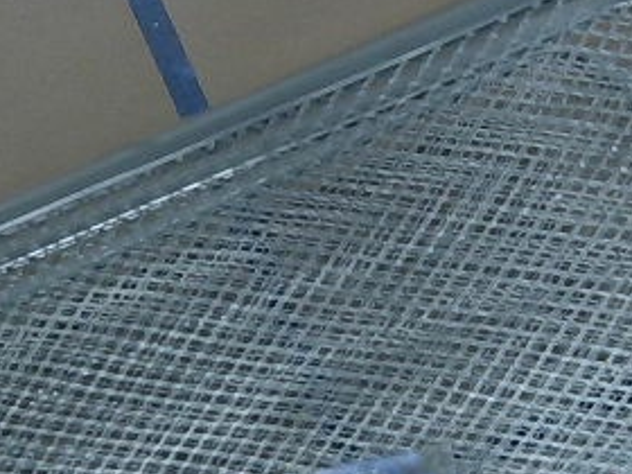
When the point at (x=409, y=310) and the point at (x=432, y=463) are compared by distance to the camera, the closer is the point at (x=432, y=463).
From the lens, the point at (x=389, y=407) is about 12.5 inches away.
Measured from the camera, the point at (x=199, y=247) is 13.1 inches away.
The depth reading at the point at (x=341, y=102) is 7.4 inches.
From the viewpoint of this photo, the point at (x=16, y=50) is 13.4 inches away.
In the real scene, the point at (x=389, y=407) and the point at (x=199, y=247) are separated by 3.1 inches, point to point.
